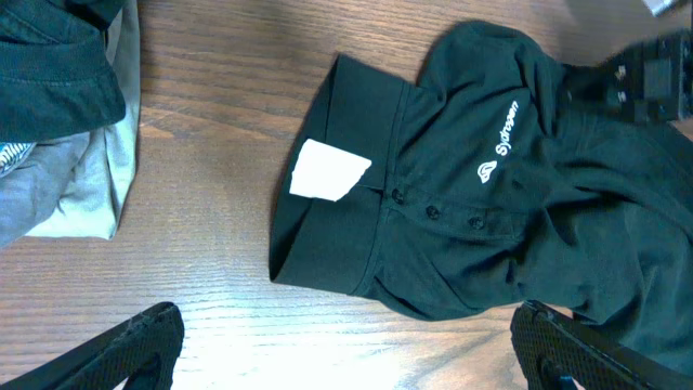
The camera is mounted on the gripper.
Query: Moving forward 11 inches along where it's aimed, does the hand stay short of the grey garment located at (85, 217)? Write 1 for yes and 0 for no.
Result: 0
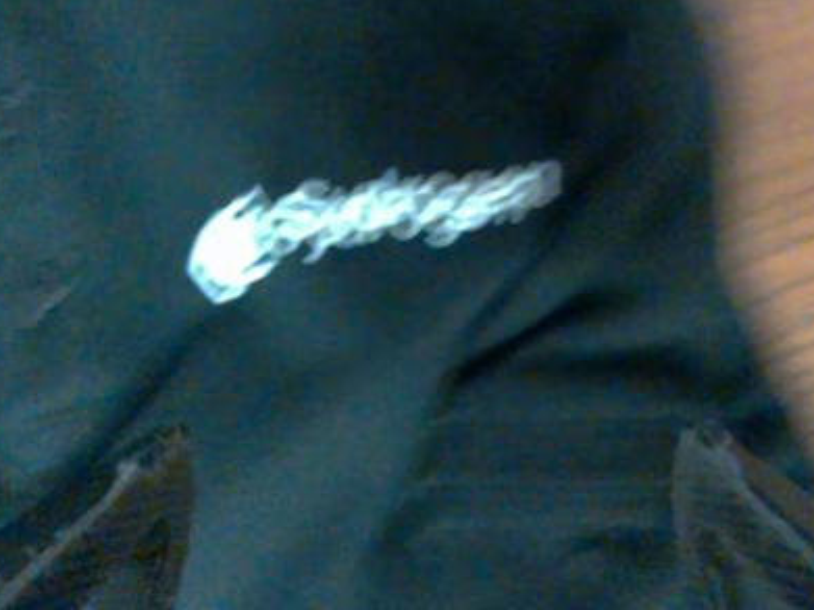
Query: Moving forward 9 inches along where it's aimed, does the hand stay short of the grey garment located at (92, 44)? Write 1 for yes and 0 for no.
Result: 0
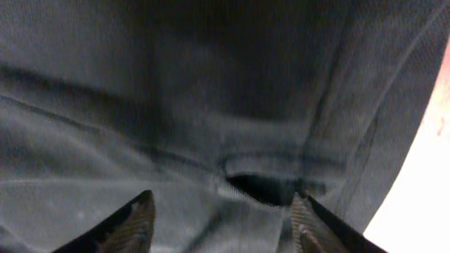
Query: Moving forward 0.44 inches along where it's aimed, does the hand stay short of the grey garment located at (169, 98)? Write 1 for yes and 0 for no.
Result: 1
